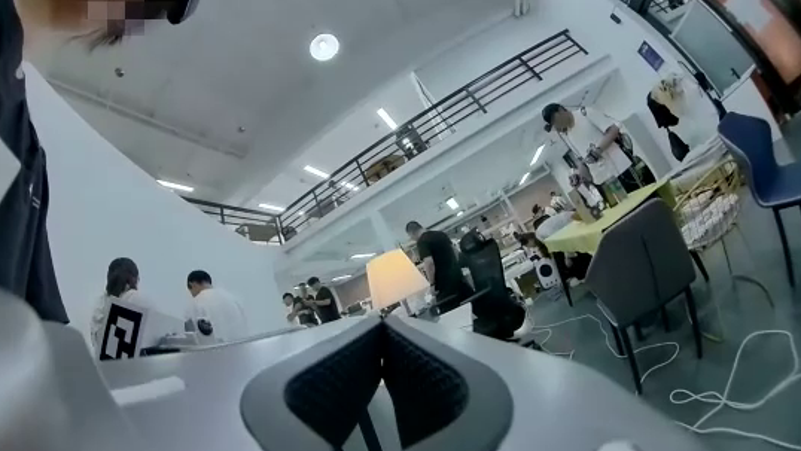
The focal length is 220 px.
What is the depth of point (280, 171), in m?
5.548
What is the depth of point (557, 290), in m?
2.381
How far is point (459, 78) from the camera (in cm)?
407.0
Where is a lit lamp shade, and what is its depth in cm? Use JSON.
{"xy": [395, 279], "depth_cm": 71.2}
